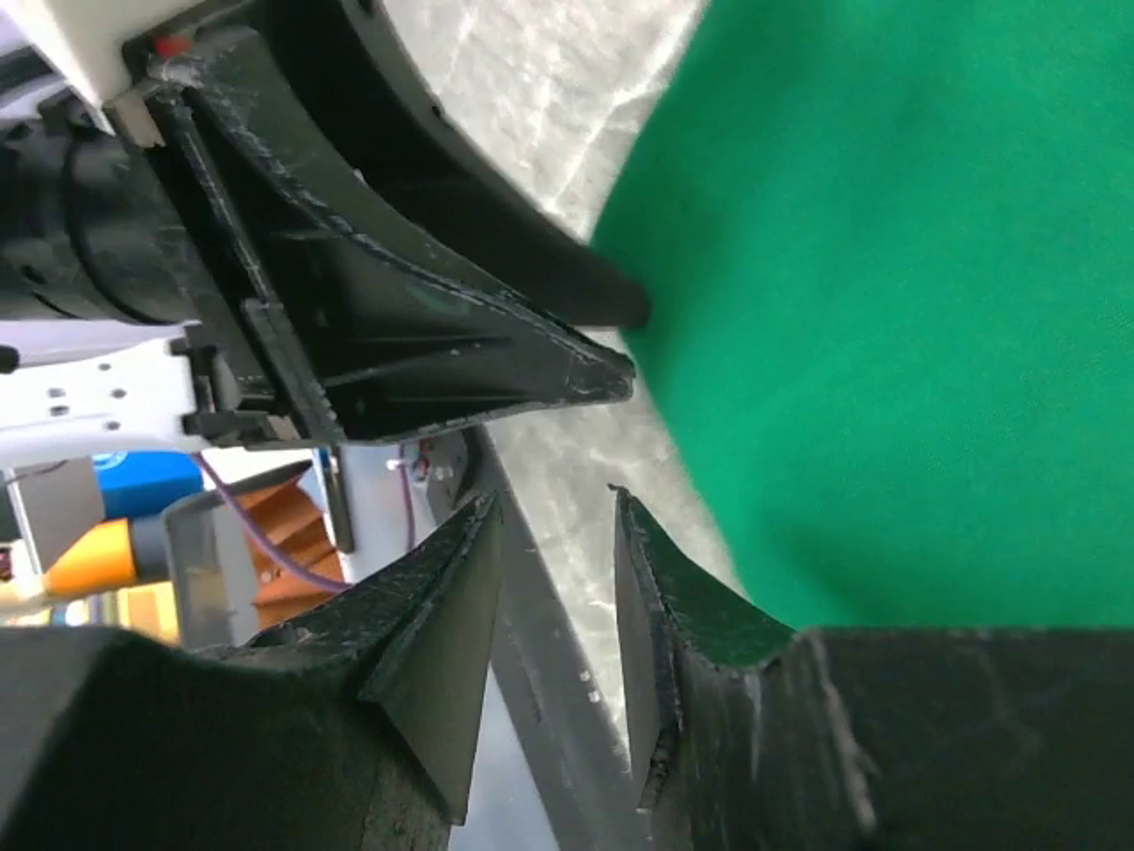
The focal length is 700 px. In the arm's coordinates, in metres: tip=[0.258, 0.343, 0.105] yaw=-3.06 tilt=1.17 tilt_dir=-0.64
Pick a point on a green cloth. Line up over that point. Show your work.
Green cloth: at (869, 211)
Where the gripper would land: (851, 453)
Gap right in the picture ≈ 0.001 m
Gap up in the picture ≈ 0.064 m
Picture right, in the arm's axes = (cos(yaw), sin(yaw)) = (cos(-3.06), sin(-3.06)) = (-0.997, -0.082)
Picture up, in the arm's axes = (-sin(yaw), cos(yaw)) = (0.082, -0.997)
Move = gap right · picture right + gap up · picture up = 0.001 · (-0.997, -0.082) + 0.064 · (0.082, -0.997) = (0.004, -0.064) m
Goal = tip + move = (0.258, 0.343) + (0.004, -0.064) = (0.262, 0.279) m
Length of the move = √(0.004² + (-0.064)²) = 0.064 m
Lined up before moving (within 0.02 m)? 0.064 ≥ 0.02, so no
